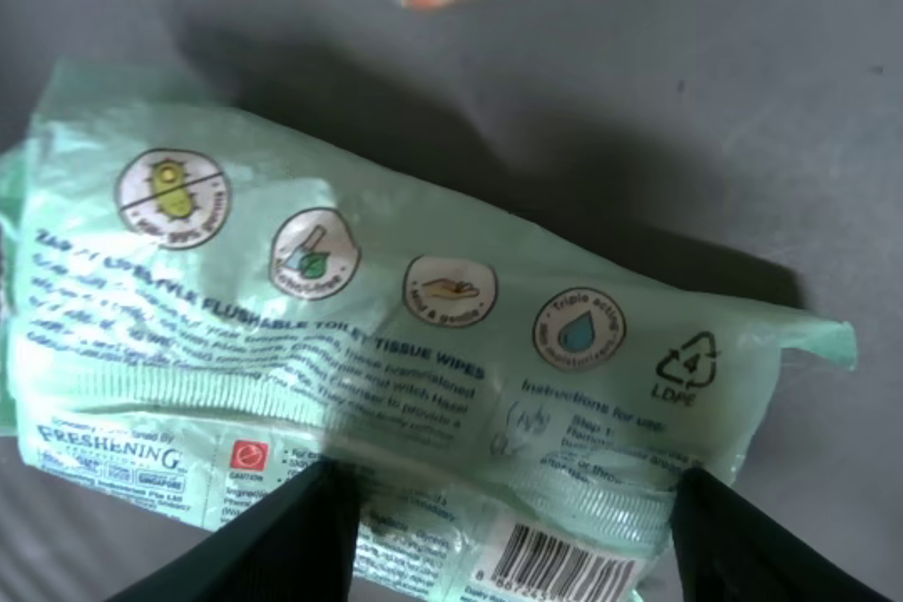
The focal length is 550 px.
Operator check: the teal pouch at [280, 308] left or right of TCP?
left

